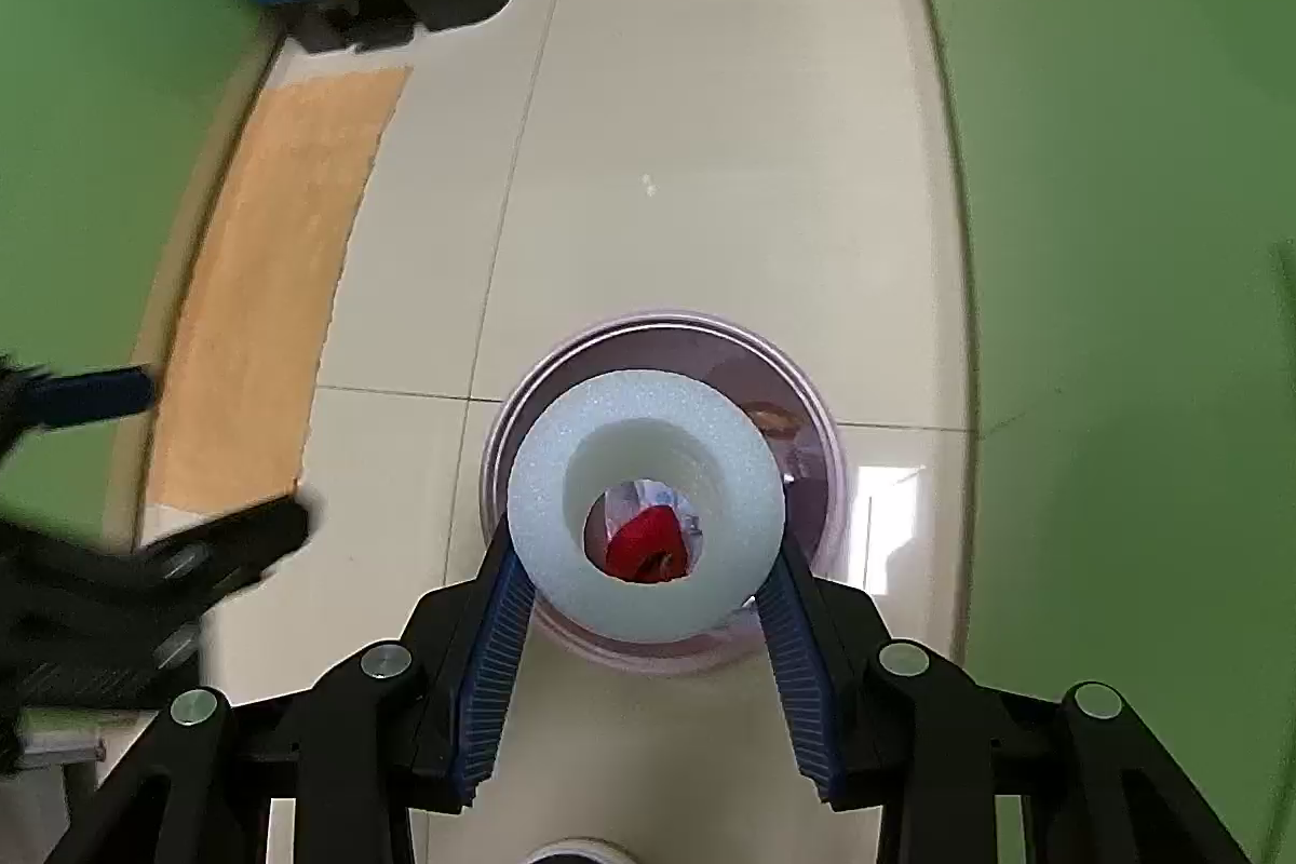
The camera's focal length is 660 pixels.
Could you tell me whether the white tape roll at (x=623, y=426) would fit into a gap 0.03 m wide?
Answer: No
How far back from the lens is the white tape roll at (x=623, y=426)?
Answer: 0.108 m
